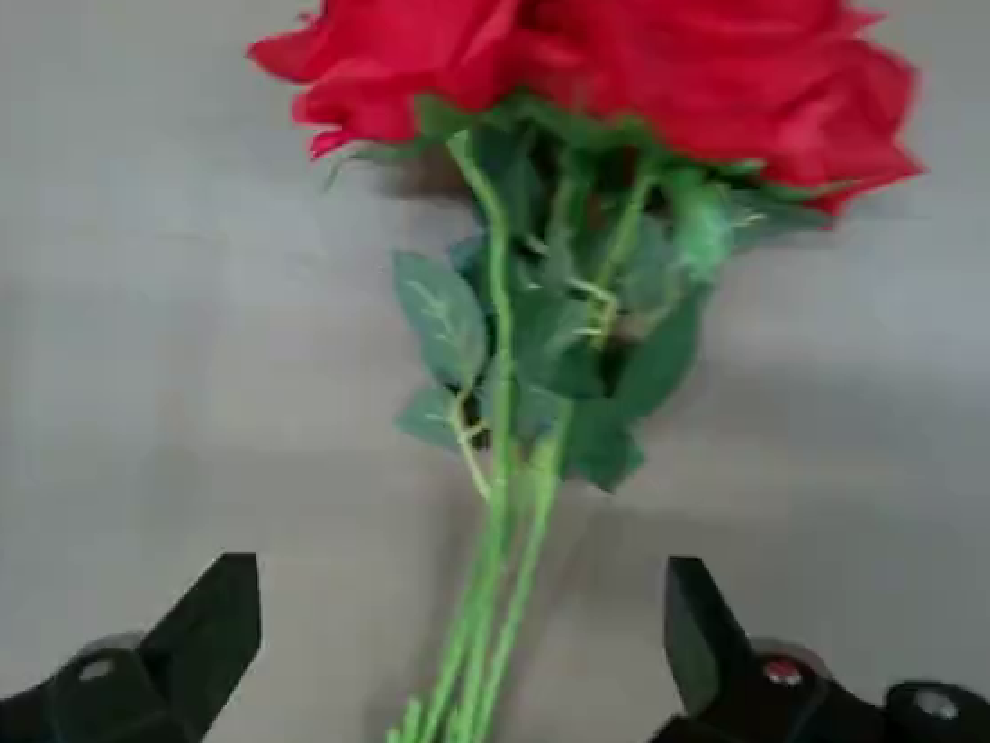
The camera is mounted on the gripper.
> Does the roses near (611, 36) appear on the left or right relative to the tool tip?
Right.
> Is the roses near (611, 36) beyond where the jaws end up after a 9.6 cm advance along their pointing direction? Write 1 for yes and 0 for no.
0
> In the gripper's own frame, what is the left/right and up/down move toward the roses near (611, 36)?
Right by 3.5 cm and up by 12.5 cm.
